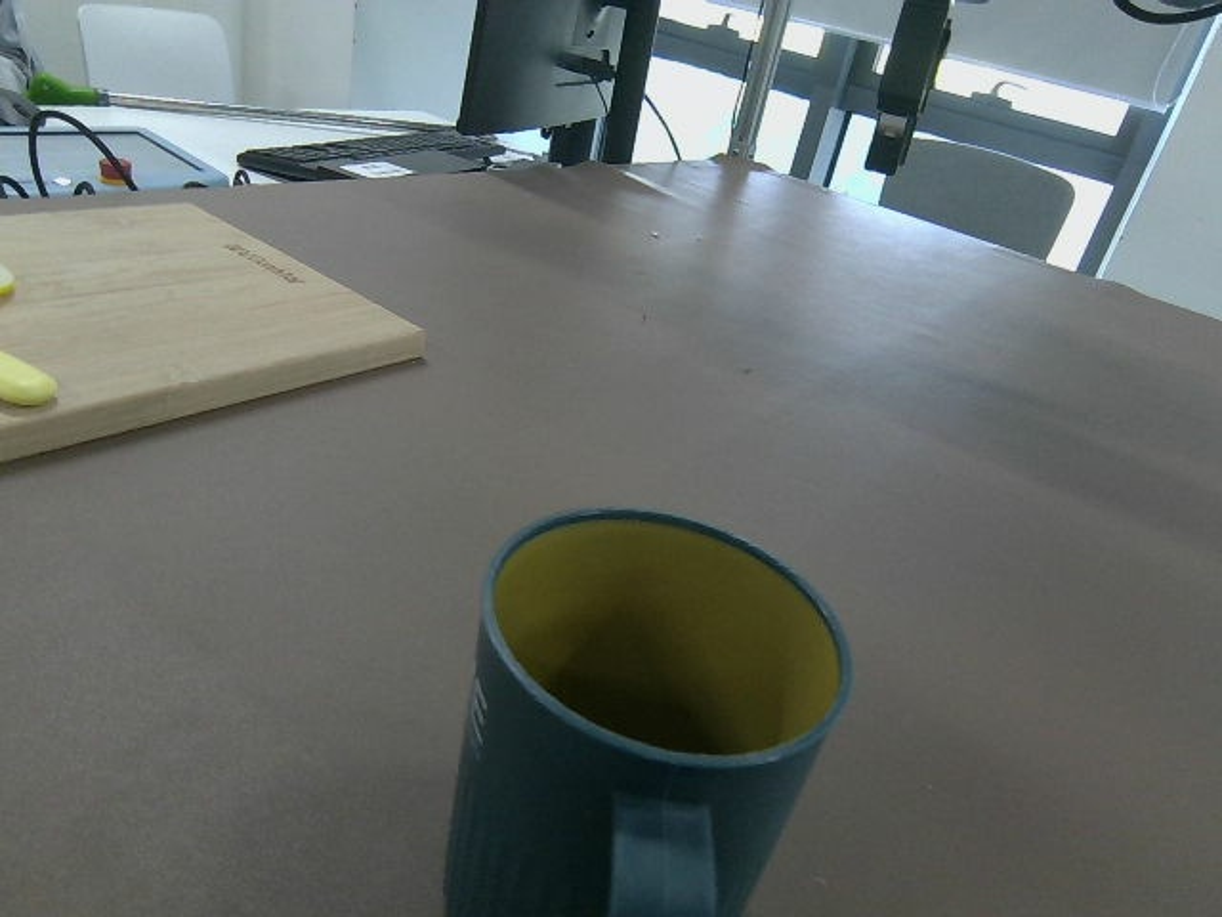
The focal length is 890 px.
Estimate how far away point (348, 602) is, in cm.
31.8
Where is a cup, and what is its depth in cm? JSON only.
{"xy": [659, 692], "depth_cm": 24.1}
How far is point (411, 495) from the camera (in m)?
0.386
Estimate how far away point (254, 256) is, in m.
0.548
